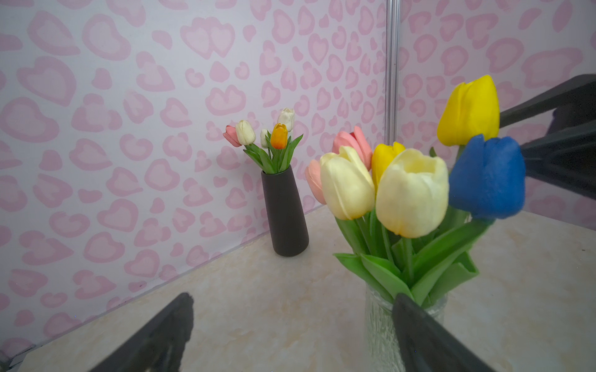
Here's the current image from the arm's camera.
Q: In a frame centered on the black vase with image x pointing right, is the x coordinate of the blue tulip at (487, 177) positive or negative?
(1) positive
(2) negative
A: (1)
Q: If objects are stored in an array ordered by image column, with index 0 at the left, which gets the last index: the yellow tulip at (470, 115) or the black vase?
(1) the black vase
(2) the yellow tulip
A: (2)
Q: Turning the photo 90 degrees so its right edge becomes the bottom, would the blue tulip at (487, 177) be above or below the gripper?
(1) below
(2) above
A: (1)
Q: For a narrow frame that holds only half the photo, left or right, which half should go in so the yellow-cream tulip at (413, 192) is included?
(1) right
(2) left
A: (1)
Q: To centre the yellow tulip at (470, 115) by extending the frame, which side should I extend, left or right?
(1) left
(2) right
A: (2)
